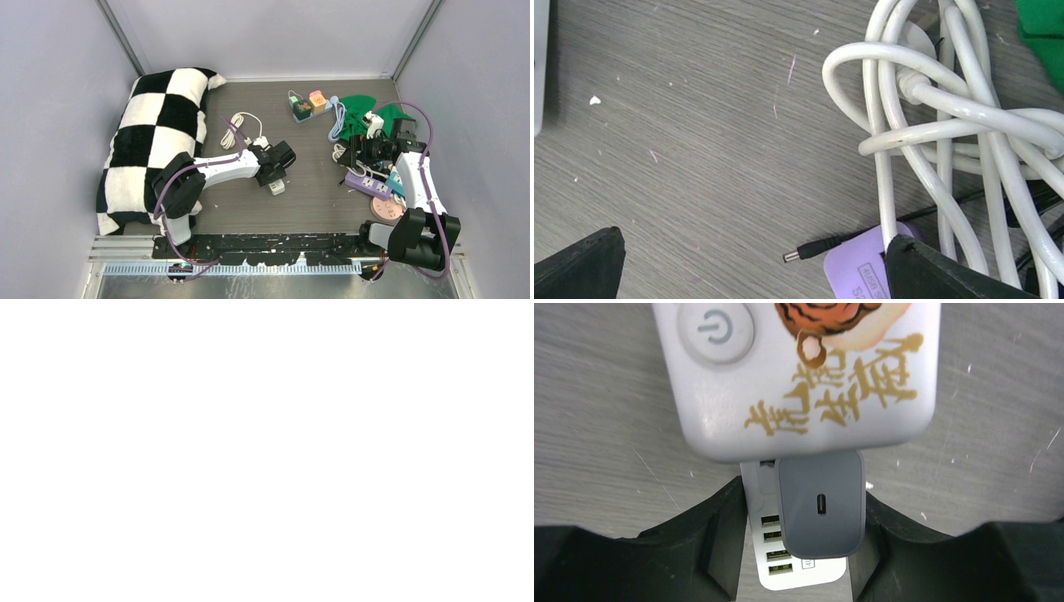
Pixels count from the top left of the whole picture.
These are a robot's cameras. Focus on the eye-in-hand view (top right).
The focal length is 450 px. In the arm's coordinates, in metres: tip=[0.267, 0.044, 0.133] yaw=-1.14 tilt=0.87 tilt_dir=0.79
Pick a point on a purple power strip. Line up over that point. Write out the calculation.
Purple power strip: at (861, 293)
Spot straight below the gripper: (838, 204)
Offset right in the image ≈ 0.021 m
Offset up in the image ≈ -0.039 m
Image right, in the arm's axes = (cos(yaw), sin(yaw)) = (cos(-1.14), sin(-1.14)) = (0.418, -0.909)
Image up, in the arm's axes = (-sin(yaw), cos(yaw)) = (0.909, 0.418)
Move = offset right × image right + offset up × image up = 0.021 × (0.418, -0.909) + (-0.039) × (0.909, 0.418) = (-0.027, -0.035) m
New position = tip + move = (0.267, 0.044) + (-0.027, -0.035) = (0.240, 0.009) m
Length of the move = √((-0.027)² + (-0.035)²) = 0.044 m
Lined up to begin with (within 0.02 m)? 0.044 ≥ 0.02, so no
